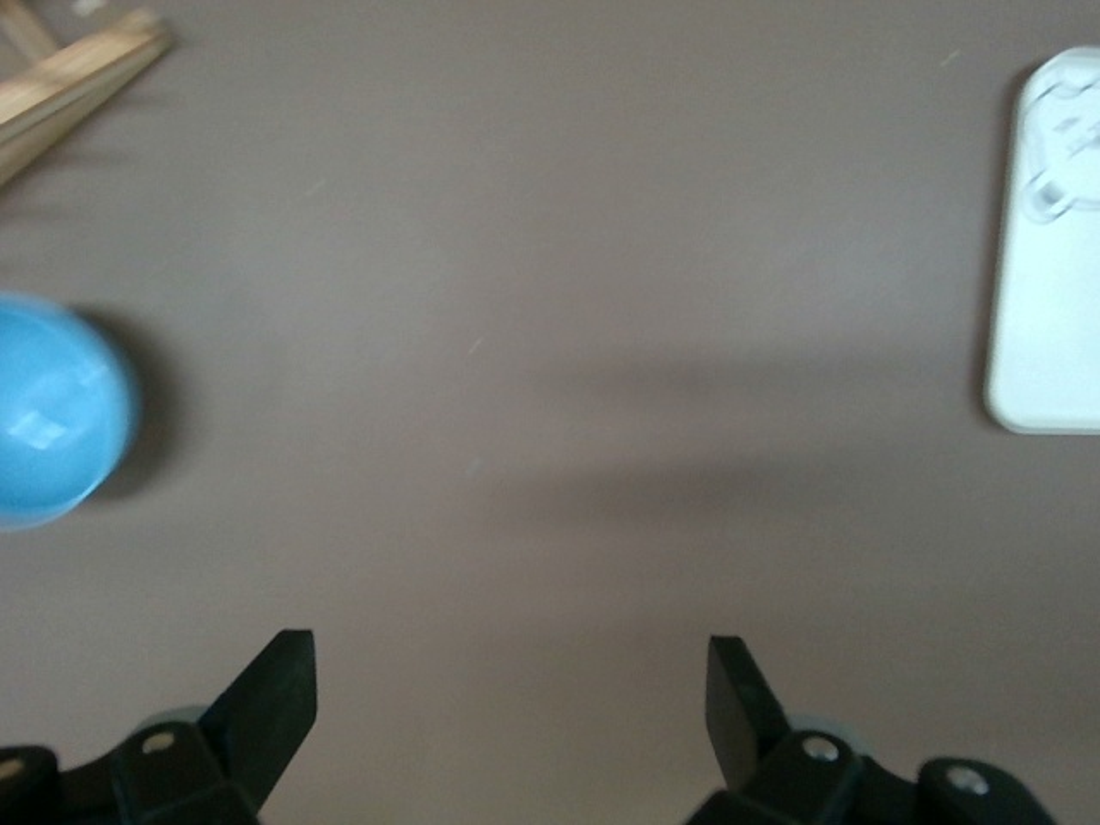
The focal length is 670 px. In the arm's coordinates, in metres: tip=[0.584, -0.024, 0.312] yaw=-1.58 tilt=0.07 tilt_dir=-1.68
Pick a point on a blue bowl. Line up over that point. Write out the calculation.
Blue bowl: pixel (66, 385)
Spot straight below the gripper: (510, 465)
Offset right in the picture ~ -0.293 m
Offset up in the picture ~ 0.065 m
Picture right, in the arm's axes = (cos(yaw), sin(yaw)) = (cos(-1.58), sin(-1.58)) = (-0.009, -1.000)
Picture up, in the arm's axes = (-sin(yaw), cos(yaw)) = (1.000, -0.009)
Move = offset right * picture right + offset up * picture up = -0.293 * (-0.009, -1.000) + 0.065 * (1.000, -0.009) = (0.068, 0.292) m
Target = tip + move = (0.584, -0.024) + (0.068, 0.292) = (0.652, 0.268) m
Distance to move = sqrt(0.068**2 + 0.292**2) = 0.300 m
Lined up already (within 0.02 m)? 0.300 >= 0.02, so no
